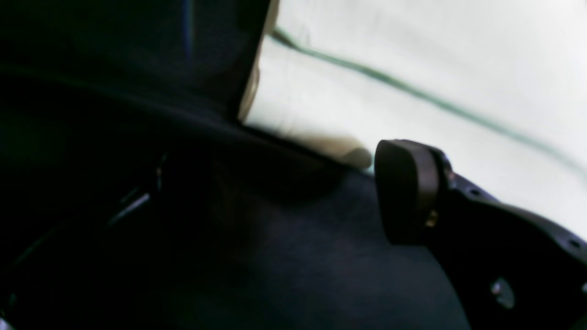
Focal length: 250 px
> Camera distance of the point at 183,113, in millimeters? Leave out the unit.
120
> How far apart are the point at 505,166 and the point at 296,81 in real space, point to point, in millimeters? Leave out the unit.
173
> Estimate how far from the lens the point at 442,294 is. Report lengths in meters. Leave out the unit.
0.166
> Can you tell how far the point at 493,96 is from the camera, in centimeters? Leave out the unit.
19.0
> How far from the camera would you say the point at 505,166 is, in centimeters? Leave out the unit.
18.9
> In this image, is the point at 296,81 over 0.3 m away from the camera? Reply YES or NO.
NO
